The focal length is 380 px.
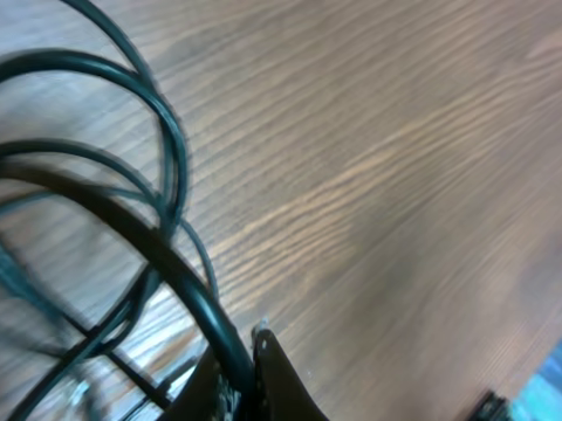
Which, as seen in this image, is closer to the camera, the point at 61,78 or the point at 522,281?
the point at 61,78

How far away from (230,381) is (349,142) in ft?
0.813

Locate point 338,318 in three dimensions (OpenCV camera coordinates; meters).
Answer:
(0.047, 0.089, 0.318)

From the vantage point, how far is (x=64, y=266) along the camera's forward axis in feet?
0.631

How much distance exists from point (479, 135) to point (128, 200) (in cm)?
34.5

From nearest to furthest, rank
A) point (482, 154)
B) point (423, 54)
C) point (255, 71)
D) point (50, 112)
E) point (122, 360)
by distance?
point (50, 112)
point (122, 360)
point (255, 71)
point (423, 54)
point (482, 154)

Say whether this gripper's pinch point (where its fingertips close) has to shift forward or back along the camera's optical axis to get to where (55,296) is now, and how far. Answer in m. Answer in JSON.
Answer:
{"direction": "forward", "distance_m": 0.097}

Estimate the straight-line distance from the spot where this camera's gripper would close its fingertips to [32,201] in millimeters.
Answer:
148

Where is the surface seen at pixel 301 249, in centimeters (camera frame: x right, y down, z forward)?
(1.5, 2.9, 28.4)

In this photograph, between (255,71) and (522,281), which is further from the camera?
(522,281)

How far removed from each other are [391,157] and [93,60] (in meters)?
0.235

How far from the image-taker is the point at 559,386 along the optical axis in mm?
968

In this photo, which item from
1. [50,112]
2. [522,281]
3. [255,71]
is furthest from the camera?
[522,281]

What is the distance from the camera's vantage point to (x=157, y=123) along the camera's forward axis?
0.210 metres

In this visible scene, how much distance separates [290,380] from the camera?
6.6 centimetres

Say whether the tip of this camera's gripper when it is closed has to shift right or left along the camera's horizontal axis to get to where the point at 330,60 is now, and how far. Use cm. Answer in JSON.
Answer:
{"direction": "right", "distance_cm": 4.3}

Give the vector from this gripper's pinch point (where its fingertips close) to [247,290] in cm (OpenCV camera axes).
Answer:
(-1.5, 2.1, 16.7)

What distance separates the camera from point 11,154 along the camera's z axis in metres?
0.172

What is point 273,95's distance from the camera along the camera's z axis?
0.250 meters

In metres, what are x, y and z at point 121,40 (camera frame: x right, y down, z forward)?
(-0.084, -0.089, 0.193)

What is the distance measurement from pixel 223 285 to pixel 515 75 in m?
0.380

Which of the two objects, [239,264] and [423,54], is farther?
[423,54]

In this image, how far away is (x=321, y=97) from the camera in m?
0.273

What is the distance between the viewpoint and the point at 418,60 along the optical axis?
32.5cm

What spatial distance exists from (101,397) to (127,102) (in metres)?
0.170

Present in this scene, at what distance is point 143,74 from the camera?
0.201m

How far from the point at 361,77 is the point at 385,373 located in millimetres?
268
